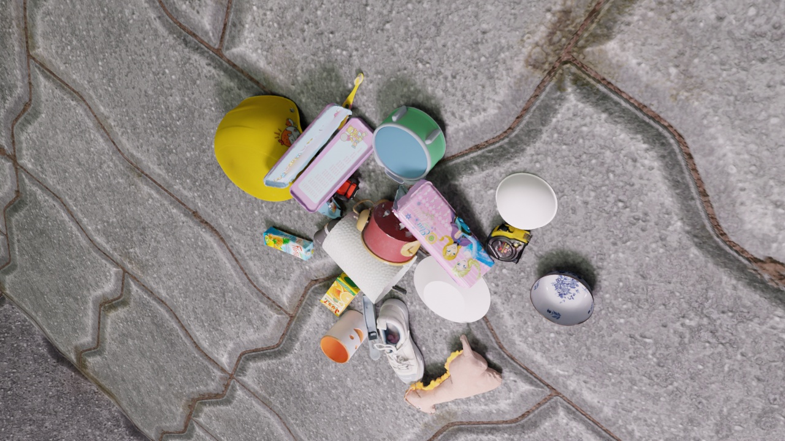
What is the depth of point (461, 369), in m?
1.244
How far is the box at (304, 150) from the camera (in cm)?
108.2
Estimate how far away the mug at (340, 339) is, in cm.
135.8
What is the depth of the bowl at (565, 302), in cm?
102.2
